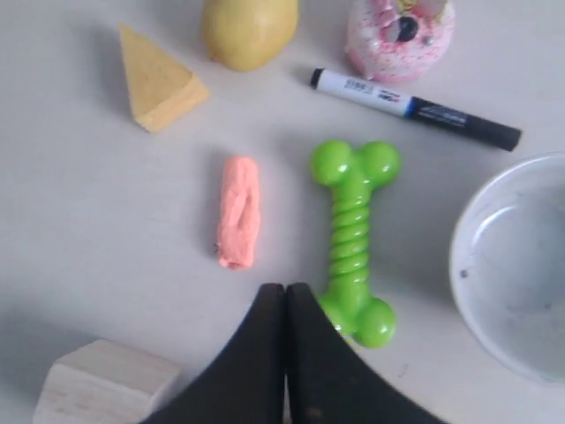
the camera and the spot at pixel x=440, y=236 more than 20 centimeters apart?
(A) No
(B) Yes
(B) Yes
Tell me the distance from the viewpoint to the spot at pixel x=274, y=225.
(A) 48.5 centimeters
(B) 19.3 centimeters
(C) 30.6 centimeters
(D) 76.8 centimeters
(C) 30.6 centimeters
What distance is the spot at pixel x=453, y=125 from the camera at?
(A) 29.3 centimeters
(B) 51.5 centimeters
(A) 29.3 centimeters
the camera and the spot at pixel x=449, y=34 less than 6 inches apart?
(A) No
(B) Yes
(A) No
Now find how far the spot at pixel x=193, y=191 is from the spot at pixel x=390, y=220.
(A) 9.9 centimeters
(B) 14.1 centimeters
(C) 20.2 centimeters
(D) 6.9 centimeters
(B) 14.1 centimeters
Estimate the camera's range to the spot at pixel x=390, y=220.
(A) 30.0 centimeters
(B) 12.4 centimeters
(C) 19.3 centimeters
(A) 30.0 centimeters
